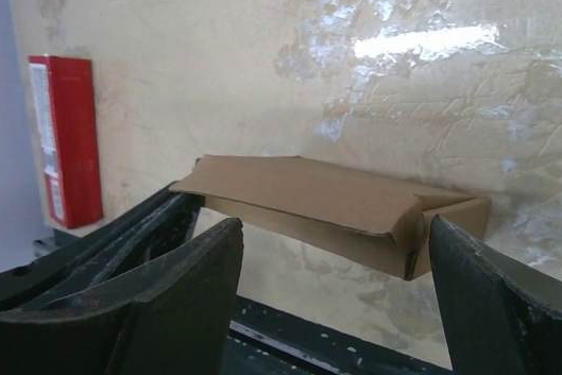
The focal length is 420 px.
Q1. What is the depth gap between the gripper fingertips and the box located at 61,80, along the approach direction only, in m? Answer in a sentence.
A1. Counting only the direction the gripper points, the box located at 61,80 is ahead of the jaw tips by 0.268 meters.

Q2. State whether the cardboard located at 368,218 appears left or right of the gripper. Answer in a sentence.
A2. Aligning the TCP with the cardboard located at 368,218 requires a shift to the right.

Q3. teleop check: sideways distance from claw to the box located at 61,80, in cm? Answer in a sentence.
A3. Lining my fingers up with the box located at 61,80 takes a sideways move of 28.5 centimeters left.

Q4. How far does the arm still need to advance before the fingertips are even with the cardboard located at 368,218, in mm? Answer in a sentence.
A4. In the pointing direction, the distance still to close between the jaws and the cardboard located at 368,218 is 7 millimeters.

